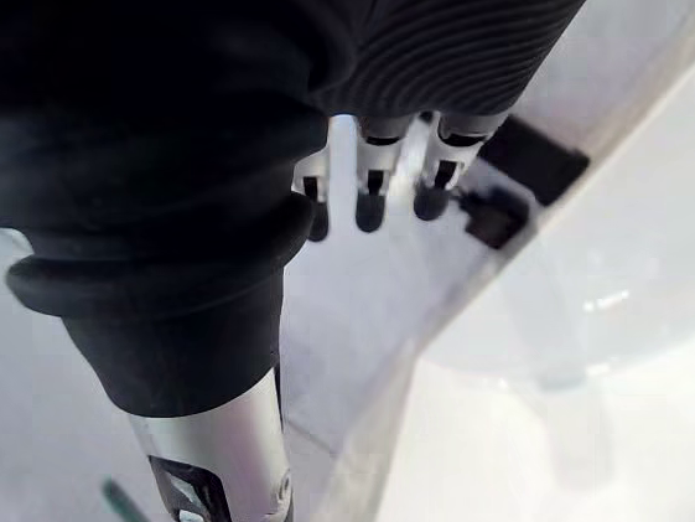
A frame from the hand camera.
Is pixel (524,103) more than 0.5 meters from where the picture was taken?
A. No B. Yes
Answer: A
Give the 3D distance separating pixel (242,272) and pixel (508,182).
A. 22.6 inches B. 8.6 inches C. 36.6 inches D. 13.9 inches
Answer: D
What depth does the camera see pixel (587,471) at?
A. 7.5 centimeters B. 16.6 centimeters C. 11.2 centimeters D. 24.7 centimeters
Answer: D
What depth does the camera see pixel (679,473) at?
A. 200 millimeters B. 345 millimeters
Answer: A
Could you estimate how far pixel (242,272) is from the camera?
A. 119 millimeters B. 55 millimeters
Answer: B
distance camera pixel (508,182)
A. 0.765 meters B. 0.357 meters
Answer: B
